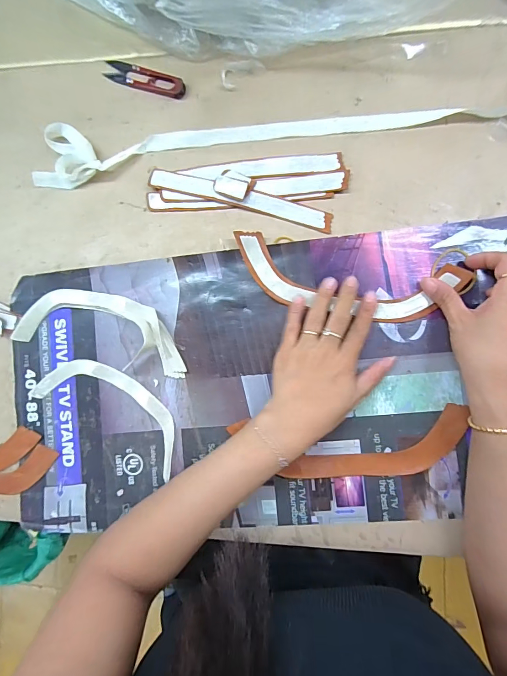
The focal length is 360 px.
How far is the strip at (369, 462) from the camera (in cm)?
36.0
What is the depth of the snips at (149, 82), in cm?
40.0
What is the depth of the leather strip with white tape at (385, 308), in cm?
36.3
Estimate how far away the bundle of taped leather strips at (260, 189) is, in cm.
38.1
